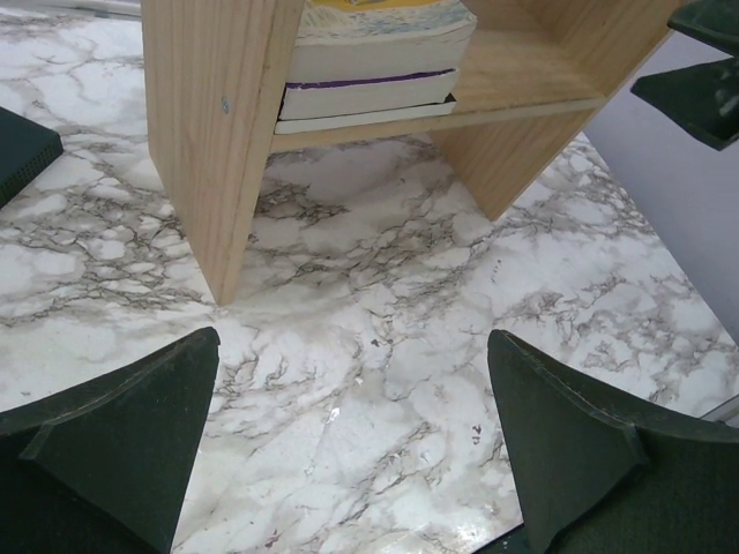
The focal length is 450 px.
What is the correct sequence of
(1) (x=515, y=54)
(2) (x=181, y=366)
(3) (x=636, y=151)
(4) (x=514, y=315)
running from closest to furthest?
(2) (x=181, y=366) < (1) (x=515, y=54) < (4) (x=514, y=315) < (3) (x=636, y=151)

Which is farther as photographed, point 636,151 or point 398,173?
point 636,151

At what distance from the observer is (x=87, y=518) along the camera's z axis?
81 millimetres

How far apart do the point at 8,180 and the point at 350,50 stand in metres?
0.344

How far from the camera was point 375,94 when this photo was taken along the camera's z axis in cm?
27.8

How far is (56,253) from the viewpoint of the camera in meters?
0.397

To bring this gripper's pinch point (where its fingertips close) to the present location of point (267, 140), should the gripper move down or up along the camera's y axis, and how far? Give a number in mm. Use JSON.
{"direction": "up", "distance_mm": 102}

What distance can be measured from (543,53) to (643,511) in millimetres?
489

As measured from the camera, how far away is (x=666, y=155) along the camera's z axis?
0.767 metres

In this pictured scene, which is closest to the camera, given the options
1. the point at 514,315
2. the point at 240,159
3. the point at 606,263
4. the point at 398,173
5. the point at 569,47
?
the point at 240,159

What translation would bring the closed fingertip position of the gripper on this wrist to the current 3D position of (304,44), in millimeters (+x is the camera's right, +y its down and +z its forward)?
(-29, -140, 80)

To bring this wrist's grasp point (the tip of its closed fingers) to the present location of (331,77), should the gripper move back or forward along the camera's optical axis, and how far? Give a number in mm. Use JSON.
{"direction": "forward", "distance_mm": 106}

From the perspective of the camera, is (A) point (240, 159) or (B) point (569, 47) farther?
(B) point (569, 47)

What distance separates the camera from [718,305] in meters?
0.745

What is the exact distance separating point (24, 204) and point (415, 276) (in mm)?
393

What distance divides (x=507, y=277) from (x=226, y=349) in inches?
14.18

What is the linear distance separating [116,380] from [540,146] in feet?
1.770

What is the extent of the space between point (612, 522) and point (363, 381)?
1.237 feet

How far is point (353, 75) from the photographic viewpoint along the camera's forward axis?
0.859ft

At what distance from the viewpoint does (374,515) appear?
15.16 inches

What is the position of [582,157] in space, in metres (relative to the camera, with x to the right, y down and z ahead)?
(0.378, -0.226, 0.813)

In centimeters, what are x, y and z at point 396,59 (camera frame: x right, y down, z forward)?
(1.4, -13.4, 26.9)

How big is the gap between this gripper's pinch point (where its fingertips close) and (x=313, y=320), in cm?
31.3

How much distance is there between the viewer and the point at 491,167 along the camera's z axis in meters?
0.603

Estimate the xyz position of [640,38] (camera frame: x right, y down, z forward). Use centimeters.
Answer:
(25.0, -22.9, 41.9)

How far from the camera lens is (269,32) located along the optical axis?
0.675ft

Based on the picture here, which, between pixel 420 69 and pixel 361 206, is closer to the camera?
pixel 420 69
